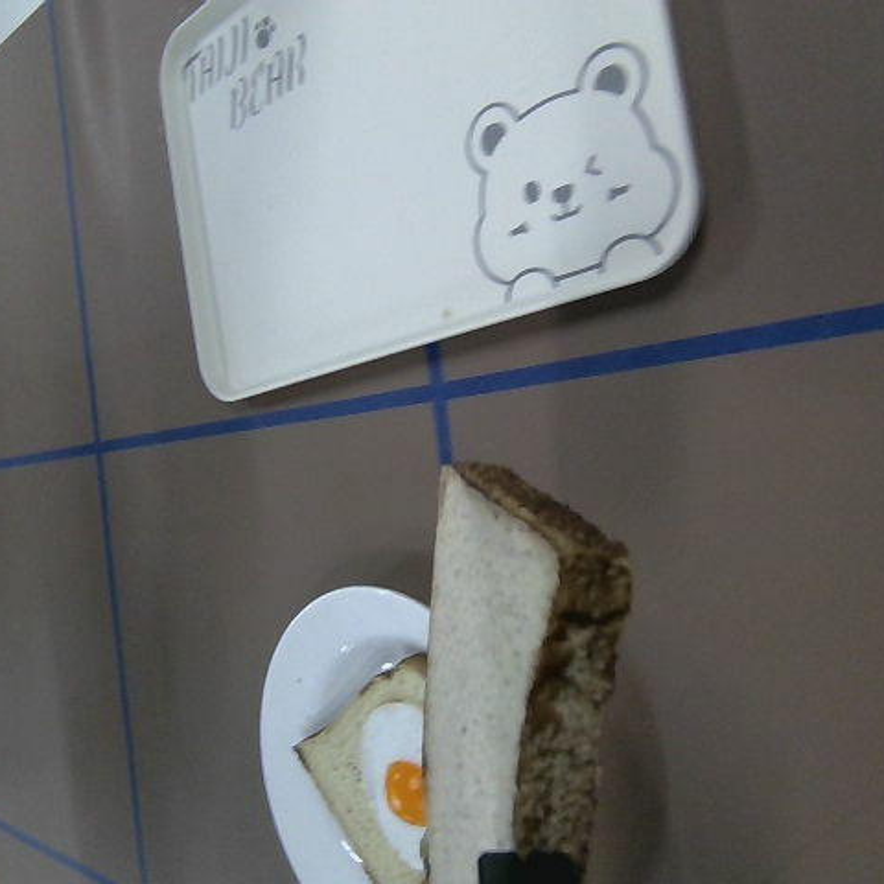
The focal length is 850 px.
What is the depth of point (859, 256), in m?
0.324
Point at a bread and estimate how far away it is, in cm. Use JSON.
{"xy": [531, 593], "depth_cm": 13.3}
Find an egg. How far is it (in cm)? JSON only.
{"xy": [391, 735], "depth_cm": 46.8}
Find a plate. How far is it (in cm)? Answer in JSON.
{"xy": [354, 630], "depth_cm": 49.0}
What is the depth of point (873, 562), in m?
0.328
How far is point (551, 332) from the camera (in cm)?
41.7
